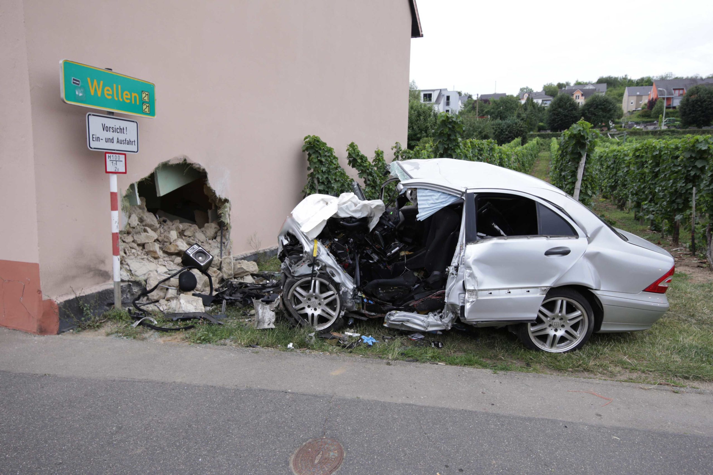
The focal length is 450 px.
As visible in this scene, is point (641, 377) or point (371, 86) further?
point (371, 86)

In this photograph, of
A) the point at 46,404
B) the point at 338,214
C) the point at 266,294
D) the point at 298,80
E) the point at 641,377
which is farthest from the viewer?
the point at 298,80

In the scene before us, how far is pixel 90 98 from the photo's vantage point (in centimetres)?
495

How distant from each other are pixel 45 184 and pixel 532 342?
18.2ft

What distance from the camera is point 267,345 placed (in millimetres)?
4926

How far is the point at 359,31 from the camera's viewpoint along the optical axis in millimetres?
13086

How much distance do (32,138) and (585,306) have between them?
608cm

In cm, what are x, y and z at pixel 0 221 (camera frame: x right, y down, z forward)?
(-396, -18, 497)

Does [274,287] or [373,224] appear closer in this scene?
[373,224]

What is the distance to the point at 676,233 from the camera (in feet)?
33.7

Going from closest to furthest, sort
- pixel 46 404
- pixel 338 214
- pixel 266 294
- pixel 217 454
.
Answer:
pixel 217 454, pixel 46 404, pixel 338 214, pixel 266 294

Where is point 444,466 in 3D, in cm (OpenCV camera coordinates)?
(58, 151, 295)

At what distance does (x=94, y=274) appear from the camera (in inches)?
217

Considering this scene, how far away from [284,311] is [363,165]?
7539 millimetres

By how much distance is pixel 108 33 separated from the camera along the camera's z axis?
5.47 m

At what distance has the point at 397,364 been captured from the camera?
4.54 metres

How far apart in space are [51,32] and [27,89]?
0.70 m

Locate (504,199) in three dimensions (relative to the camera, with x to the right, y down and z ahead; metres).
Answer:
(1.70, -0.44, 5.14)

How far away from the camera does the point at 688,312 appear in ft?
20.0

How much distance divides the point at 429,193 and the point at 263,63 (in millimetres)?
5373

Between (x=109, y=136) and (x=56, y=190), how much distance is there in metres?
0.84

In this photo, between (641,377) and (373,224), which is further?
(373,224)

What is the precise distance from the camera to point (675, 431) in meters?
3.44
